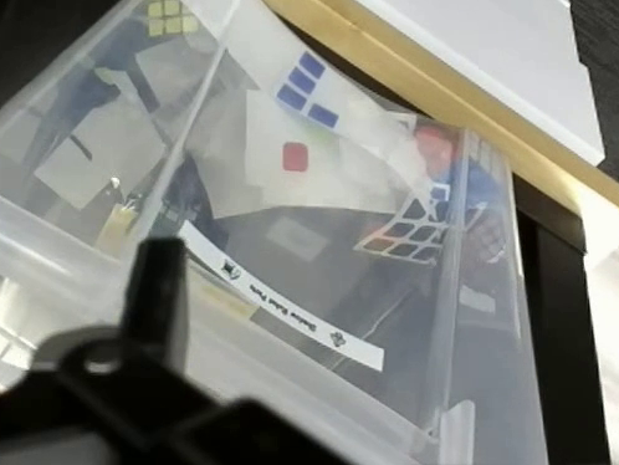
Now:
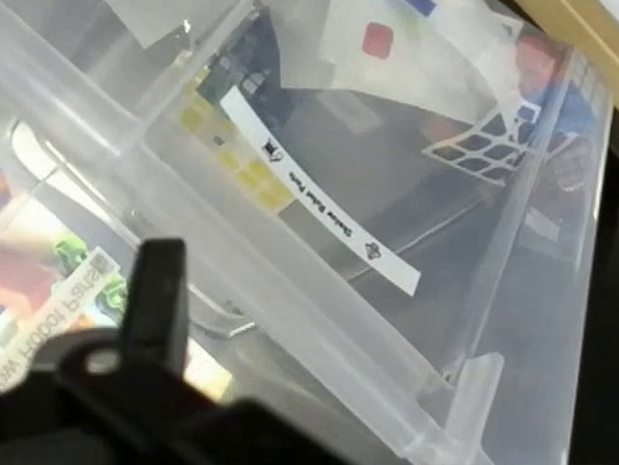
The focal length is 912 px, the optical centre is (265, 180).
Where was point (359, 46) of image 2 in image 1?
[280, 166]
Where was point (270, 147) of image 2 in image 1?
[228, 267]
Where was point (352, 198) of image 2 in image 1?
[308, 297]
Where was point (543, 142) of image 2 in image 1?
[459, 216]
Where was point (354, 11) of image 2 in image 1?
[269, 136]
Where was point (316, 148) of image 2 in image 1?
[264, 262]
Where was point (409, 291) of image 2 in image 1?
[378, 367]
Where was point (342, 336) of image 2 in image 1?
[332, 415]
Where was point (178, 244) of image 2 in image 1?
moved
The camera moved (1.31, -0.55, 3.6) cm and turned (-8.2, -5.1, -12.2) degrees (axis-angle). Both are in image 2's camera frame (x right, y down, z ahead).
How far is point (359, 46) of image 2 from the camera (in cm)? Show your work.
Same point in image 1: (280, 166)
Lens distortion: small
With the camera's turn undone = (280, 166) rotated by (8.2, 5.1, 12.2) degrees = (378, 47)
Shift in x = 378 - 359 = 19 px
Pixels from centre = 378 - 265 = 113 px
Depth = (focal length × move right - pixels from centre × move ahead) / shift = (912 × 1.31 - 113 × 3.6) / 19 = (1194.72 - 406.8) / 19 = 787.92 / 19 = 41.5 cm
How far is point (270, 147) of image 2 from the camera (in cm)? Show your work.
Same point in image 1: (228, 267)
Lens distortion: small
With the camera's turn undone = (228, 267) rotated by (8.2, 5.1, 12.2) degrees = (305, 136)
Shift in x = 305 - 270 = 35 px
Pixels from centre = 305 - 265 = 40 px
Depth = (focal length × move right - pixels from centre × move ahead) / shift = (912 × 1.31 - 40 × 3.6) / 35 = (1194.72 - 144) / 35 = 1050.72 / 35 = 30.0 cm
